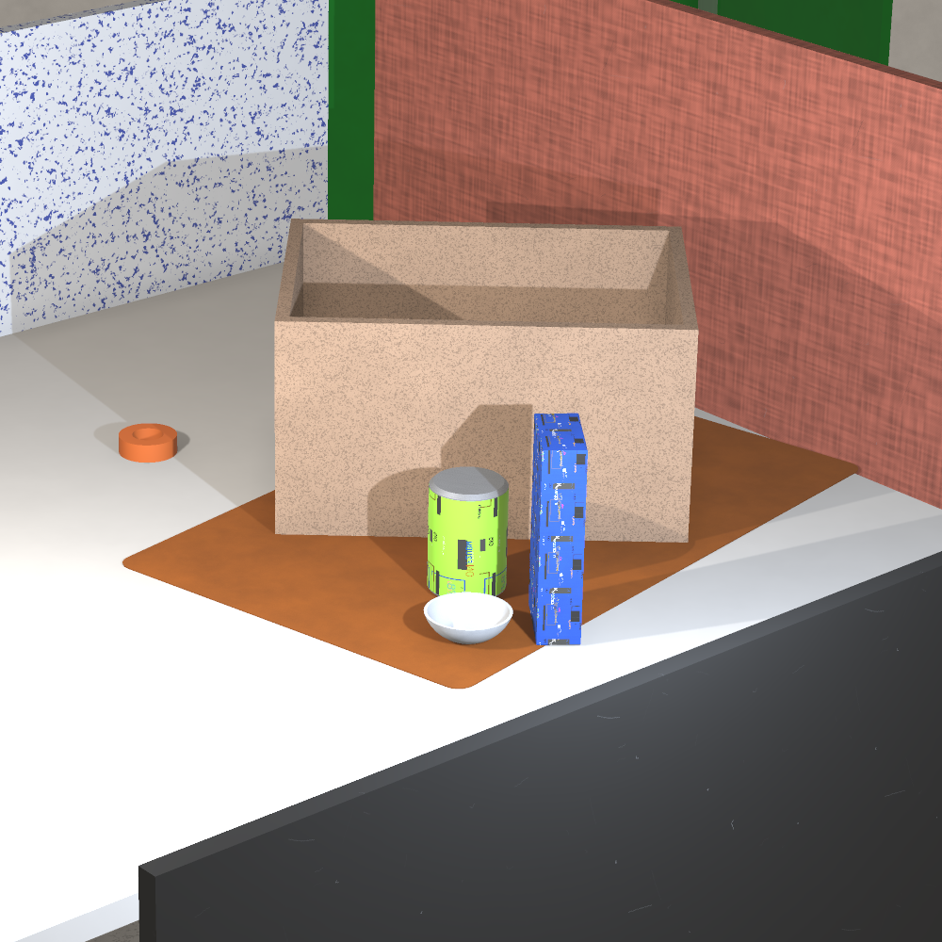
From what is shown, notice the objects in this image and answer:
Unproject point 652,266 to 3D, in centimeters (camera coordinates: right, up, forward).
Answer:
(18.6, 21.0, 348.9)

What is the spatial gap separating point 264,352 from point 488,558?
2.244 feet

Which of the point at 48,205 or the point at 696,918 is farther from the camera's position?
the point at 48,205

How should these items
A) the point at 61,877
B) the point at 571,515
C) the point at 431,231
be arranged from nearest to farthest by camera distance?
1. the point at 61,877
2. the point at 571,515
3. the point at 431,231

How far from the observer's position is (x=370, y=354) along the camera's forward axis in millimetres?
3221

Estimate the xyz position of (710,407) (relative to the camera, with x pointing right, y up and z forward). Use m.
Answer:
(0.265, 0.070, 3.753)

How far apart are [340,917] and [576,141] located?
4.918ft

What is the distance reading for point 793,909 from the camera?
287.9 cm

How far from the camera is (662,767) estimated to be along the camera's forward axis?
2701 mm

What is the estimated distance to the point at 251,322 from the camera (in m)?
3.831

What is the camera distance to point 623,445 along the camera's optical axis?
325.6cm

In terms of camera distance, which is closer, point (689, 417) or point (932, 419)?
point (689, 417)

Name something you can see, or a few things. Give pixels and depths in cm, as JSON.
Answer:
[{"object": "bowl", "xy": [468, 616], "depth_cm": 311.7}]

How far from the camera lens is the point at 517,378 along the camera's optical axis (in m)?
3.230

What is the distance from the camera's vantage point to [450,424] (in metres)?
3.248

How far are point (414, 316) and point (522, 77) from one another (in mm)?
462

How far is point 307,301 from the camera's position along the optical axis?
350.5 centimetres

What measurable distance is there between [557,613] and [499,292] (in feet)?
1.758
